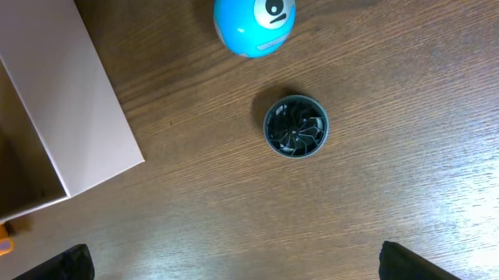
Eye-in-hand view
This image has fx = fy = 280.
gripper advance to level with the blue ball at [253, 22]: 14 centimetres
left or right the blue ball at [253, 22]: right
